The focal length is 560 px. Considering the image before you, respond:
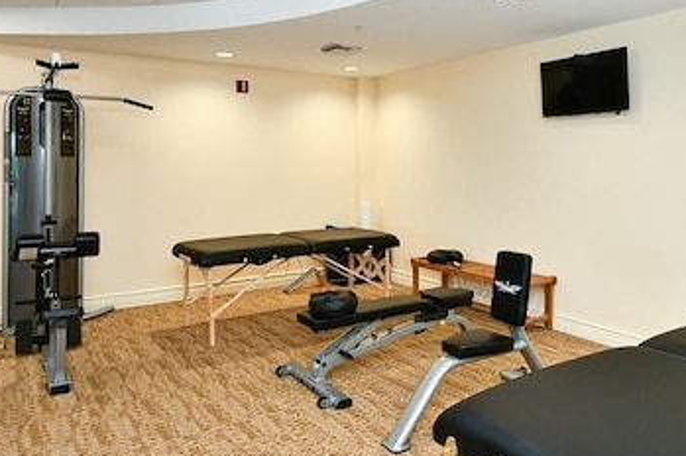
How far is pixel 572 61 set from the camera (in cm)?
379

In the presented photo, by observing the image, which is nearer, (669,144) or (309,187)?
(669,144)

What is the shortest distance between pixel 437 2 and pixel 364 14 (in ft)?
1.74

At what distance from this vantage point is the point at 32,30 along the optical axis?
4.23 metres

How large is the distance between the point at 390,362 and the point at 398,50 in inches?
98.9

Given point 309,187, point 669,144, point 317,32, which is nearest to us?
point 669,144

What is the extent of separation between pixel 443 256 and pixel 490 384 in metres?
1.74

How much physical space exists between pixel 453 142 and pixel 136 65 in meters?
2.97

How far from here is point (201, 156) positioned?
5.41 metres

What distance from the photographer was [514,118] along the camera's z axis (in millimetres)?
4433

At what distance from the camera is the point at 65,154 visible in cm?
445

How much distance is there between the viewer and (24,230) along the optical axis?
14.6 feet

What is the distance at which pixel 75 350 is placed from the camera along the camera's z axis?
4.08 meters

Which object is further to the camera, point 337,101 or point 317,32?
point 337,101

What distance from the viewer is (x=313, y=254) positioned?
4.48 metres

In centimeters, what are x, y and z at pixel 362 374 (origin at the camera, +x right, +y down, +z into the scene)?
(13, 87, 351)

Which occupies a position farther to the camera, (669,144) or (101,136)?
(101,136)

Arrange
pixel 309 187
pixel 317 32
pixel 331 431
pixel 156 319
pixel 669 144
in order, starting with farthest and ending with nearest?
pixel 309 187, pixel 156 319, pixel 317 32, pixel 669 144, pixel 331 431

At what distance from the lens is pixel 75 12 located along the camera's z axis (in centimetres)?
423

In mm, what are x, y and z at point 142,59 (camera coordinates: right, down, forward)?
(-1805, -1545, 5048)

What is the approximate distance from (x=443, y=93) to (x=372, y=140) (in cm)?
127

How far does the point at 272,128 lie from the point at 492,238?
250 centimetres

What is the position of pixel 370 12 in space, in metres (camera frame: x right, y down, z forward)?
(0.18, -1.39, 3.43)
